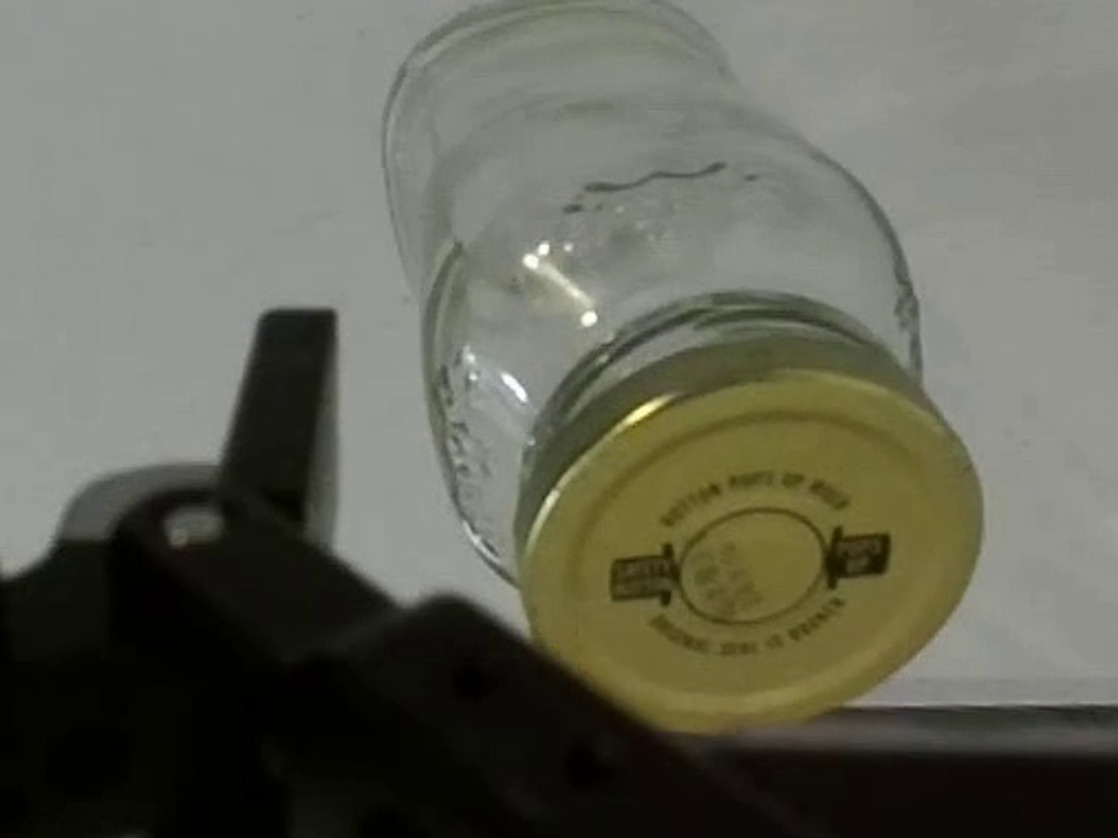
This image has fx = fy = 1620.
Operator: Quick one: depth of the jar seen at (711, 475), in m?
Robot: 0.217
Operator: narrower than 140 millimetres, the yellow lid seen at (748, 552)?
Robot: Yes.
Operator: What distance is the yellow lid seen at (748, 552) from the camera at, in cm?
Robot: 22.3
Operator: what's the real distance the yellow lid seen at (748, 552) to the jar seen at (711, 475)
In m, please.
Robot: 0.014
